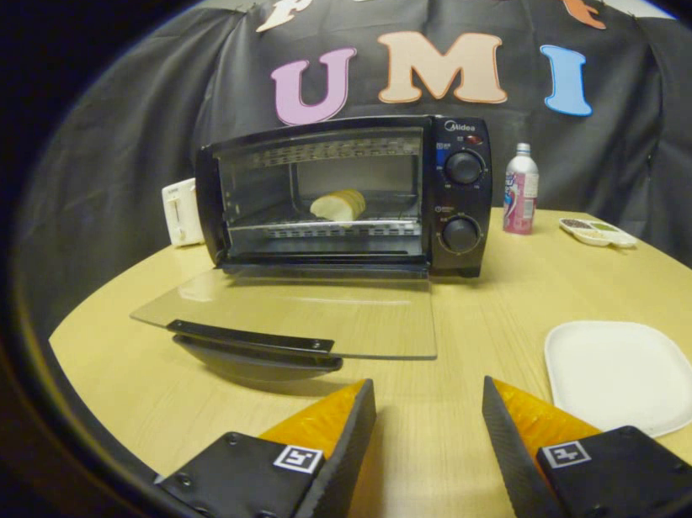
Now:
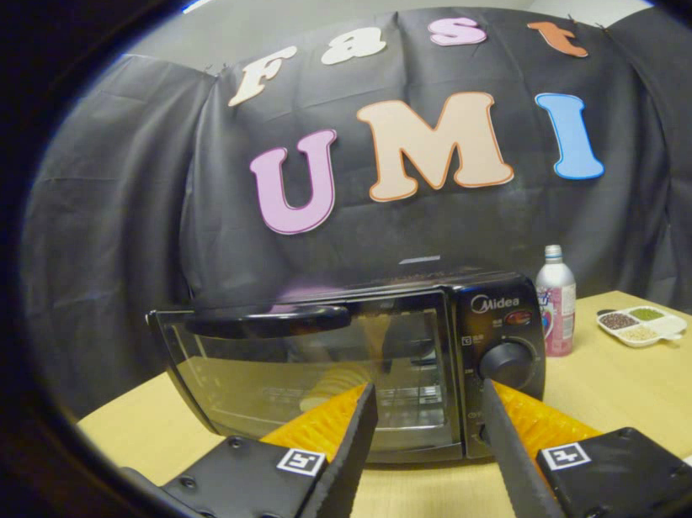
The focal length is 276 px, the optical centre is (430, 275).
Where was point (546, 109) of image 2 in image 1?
[549, 57]
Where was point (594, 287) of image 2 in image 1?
[564, 205]
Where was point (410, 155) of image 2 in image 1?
[419, 72]
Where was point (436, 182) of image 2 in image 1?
[438, 93]
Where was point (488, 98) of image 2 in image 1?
[497, 40]
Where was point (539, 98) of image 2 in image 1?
[544, 48]
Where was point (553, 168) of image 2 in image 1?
[544, 100]
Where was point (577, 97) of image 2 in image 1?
[580, 54]
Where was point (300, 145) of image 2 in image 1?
[321, 59]
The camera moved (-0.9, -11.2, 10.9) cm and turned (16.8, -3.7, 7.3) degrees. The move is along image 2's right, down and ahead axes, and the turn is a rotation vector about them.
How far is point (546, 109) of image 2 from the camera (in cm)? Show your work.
In image 1: (549, 57)
Lens distortion: too large to triangulate
Depth by eye ≈ 56.3 cm
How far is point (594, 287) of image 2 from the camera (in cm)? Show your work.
In image 1: (564, 205)
Lens distortion: too large to triangulate
Depth by eye ≈ 66.6 cm
